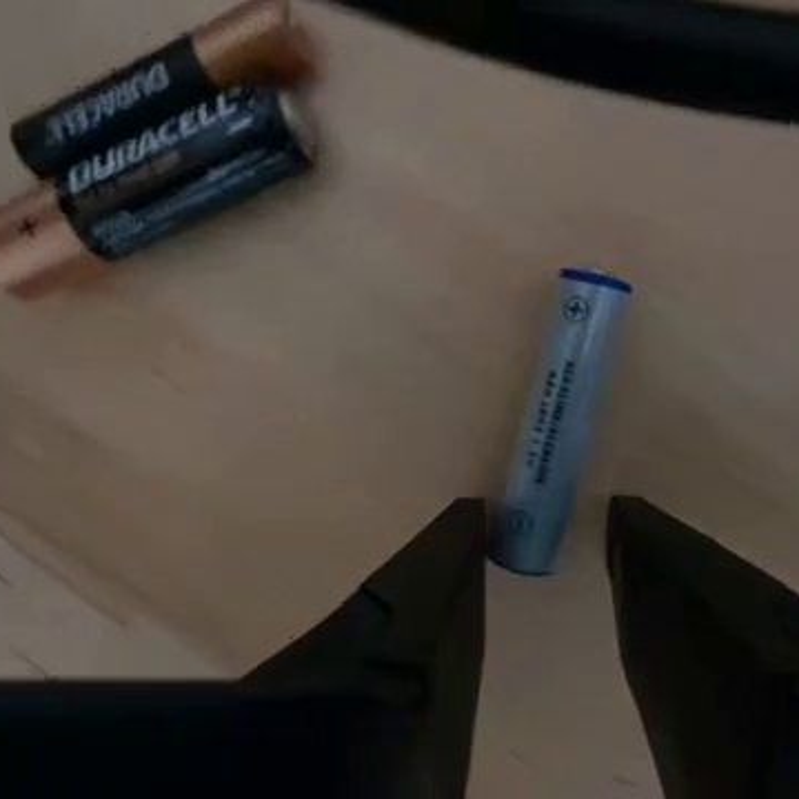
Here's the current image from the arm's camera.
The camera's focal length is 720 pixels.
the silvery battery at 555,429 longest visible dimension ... 4 cm
